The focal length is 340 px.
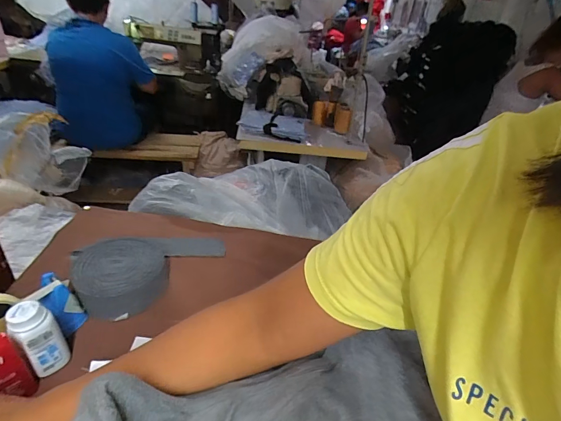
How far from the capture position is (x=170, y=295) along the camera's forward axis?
0.554 meters

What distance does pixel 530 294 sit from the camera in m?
0.189

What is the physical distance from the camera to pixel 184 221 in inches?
27.70

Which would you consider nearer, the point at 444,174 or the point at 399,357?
the point at 444,174

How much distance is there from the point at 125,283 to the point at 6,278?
0.730ft

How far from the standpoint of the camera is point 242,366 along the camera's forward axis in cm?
34.0

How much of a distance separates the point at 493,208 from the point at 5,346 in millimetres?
459

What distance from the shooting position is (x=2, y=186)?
1134mm

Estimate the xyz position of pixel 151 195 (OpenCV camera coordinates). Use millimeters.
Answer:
(-288, -33, 763)

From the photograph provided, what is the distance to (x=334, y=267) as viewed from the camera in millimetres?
290

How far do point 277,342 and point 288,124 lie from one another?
1.258m

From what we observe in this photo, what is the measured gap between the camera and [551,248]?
0.606 ft

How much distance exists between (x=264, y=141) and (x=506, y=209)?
4.074 ft

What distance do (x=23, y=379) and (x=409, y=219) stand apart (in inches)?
17.54

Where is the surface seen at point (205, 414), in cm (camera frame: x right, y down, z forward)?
(-6.5, 17.6, 29.6)

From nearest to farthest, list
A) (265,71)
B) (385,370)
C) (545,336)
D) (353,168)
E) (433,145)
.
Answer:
(545,336) → (385,370) → (353,168) → (265,71) → (433,145)

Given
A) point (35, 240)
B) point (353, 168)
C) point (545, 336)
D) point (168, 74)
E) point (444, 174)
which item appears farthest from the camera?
point (168, 74)

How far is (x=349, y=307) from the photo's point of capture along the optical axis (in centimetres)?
29.0

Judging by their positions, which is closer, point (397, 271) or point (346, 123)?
point (397, 271)

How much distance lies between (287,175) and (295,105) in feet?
2.673

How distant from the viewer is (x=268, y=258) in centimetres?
63.4

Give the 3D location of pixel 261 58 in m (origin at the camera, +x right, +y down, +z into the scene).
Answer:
(-0.094, -0.766, 1.723)

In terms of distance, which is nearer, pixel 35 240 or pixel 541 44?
pixel 35 240
